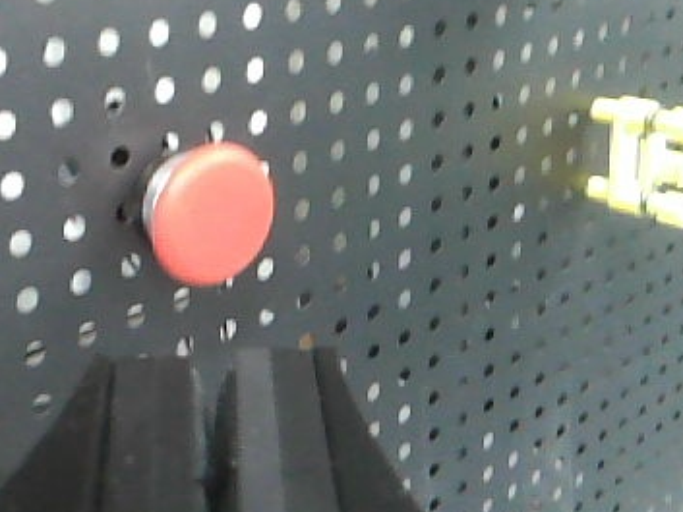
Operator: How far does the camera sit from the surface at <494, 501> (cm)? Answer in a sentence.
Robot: The surface at <494, 501> has a depth from the camera of 41.9cm.
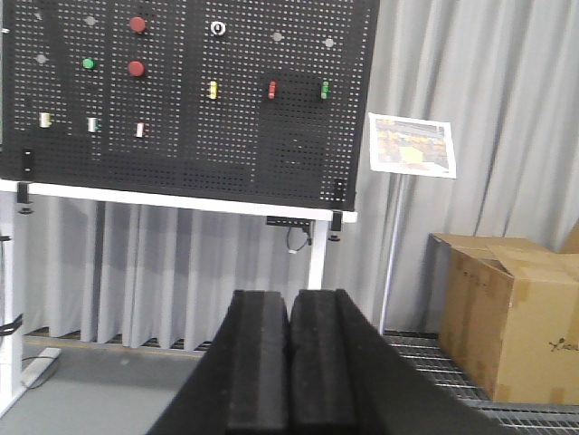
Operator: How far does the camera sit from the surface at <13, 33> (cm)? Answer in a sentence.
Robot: The surface at <13, 33> has a depth from the camera of 114.1cm.
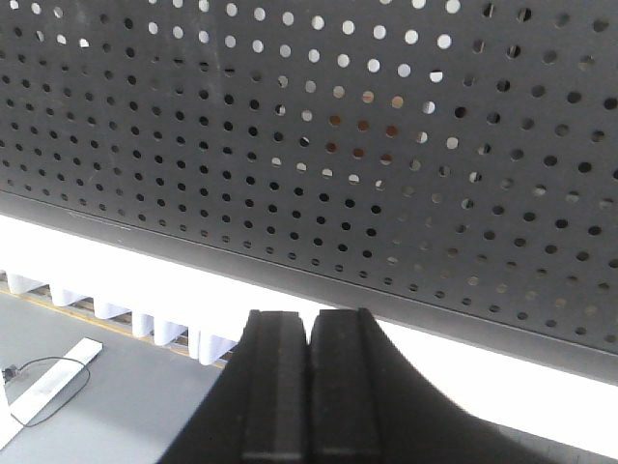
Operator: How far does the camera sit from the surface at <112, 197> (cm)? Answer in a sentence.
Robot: The surface at <112, 197> has a depth from the camera of 32.4cm.
